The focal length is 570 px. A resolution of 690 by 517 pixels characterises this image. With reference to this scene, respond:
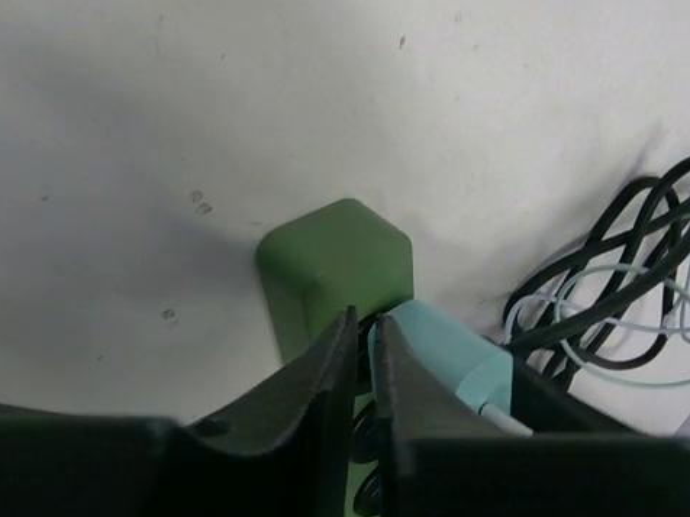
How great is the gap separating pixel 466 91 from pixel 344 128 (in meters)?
0.05

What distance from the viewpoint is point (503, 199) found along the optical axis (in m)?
0.26

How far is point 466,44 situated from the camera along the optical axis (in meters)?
0.20

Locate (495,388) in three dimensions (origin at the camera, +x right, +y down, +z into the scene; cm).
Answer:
(4.9, 4.2, 18.0)

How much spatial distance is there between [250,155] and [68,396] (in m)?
0.10

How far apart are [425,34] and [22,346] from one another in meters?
0.16

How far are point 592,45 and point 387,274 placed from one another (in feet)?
0.47

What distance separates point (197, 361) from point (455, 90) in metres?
0.14

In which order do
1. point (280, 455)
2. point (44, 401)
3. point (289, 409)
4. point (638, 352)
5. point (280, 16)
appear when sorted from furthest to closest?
point (638, 352), point (44, 401), point (280, 16), point (289, 409), point (280, 455)

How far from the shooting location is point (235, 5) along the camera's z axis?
0.507ft

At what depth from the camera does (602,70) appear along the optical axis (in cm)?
24.8

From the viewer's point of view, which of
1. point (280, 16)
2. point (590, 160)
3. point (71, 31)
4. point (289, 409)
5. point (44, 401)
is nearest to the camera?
point (289, 409)

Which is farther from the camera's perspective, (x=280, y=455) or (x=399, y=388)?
(x=399, y=388)

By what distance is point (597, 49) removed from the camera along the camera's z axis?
0.784 feet

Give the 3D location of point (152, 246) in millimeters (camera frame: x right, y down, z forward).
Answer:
(-58, -4, 178)

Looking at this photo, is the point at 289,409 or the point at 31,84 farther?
the point at 31,84

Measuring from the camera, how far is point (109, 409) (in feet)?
0.66

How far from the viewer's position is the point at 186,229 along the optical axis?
181 mm

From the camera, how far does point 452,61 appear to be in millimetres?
202

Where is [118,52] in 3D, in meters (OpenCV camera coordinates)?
(-0.057, -0.052, 0.146)

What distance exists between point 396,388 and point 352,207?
0.12 metres

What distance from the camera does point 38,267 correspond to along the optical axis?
6.42 inches

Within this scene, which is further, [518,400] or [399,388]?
[518,400]
